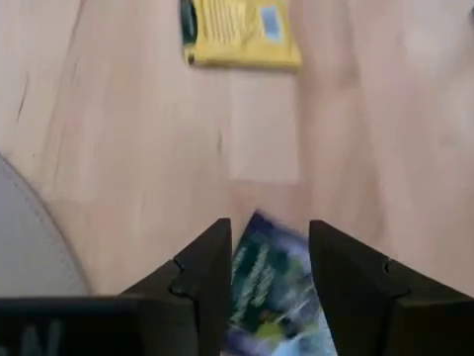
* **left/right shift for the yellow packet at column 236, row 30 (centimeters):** left: 1.5
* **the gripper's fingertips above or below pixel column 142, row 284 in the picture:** above
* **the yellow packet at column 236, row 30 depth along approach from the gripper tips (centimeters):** 13.4
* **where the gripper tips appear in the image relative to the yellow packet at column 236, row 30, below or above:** below
